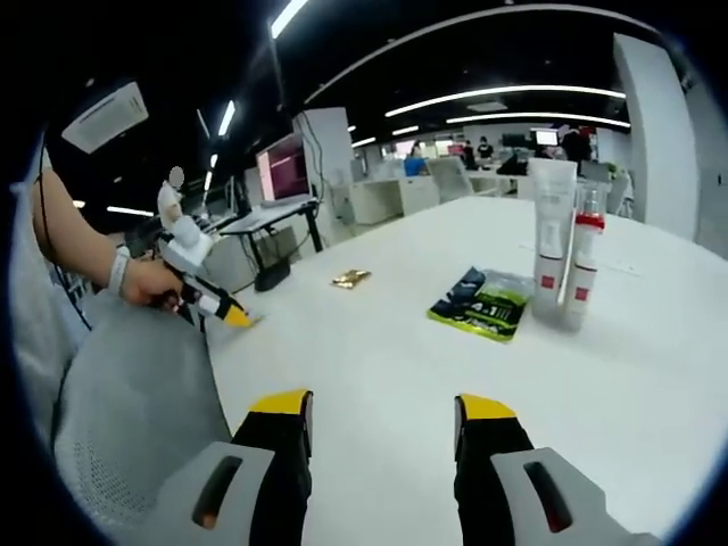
[request] camera to the point at (371, 304) distance pls
Give it in inches.
[reply] 13.9
[request] From this vantage point, how far off is the red-capped bottle seen at (580, 271) in inches?
[reply] 7.2
[request] Identify the one closer to the camera: the white tube seen at (549, 256) or the point at (356, 137).
[reply] white tube seen at (549, 256)
[request] Tell me how far into the scene the point at (451, 284) sits, measured from the camera. Give it in inches.
[reply] 14.2
